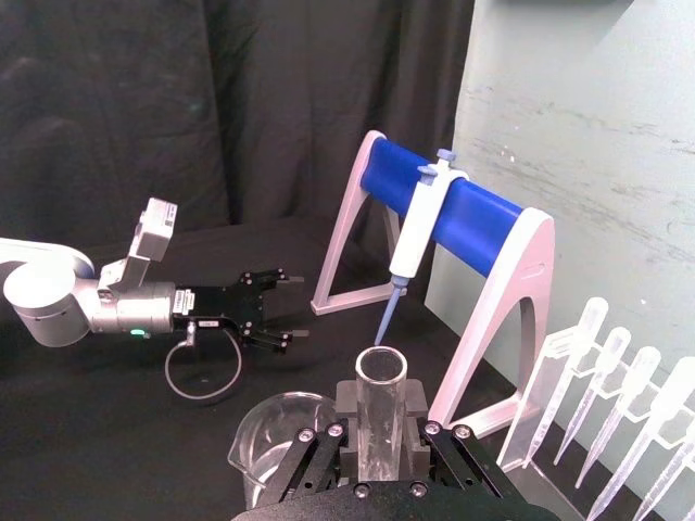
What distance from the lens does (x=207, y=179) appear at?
0.830 m

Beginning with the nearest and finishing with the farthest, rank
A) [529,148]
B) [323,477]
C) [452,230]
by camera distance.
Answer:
[323,477], [452,230], [529,148]

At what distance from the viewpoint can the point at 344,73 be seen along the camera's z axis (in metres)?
0.824

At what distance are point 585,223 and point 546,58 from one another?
11.62 inches

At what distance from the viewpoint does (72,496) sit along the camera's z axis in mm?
399

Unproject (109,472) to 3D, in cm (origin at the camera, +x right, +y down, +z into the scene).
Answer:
(-23.6, 21.0, 42.1)

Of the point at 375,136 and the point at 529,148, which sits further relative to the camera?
the point at 529,148

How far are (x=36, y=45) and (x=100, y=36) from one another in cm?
8.8

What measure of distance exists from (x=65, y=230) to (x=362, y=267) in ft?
1.803

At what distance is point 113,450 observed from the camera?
0.441 metres

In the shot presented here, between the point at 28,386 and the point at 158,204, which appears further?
the point at 28,386

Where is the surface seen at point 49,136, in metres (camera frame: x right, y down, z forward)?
(-0.485, -0.204, 0.691)

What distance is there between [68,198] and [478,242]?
0.715 meters

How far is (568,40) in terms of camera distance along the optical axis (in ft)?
2.298

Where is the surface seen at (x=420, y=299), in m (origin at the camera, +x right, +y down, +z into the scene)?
(0.201, 0.102, 1.160)

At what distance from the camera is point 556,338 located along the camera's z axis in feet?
1.167

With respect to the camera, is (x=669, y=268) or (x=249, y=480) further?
(x=669, y=268)

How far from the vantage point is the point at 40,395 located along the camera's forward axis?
49.5 centimetres

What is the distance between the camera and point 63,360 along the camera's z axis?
544 mm

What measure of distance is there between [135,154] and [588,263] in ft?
2.689

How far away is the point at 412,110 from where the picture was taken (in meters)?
0.874

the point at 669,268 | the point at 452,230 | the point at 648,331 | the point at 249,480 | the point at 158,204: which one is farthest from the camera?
the point at 648,331

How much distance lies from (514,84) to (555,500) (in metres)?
0.701
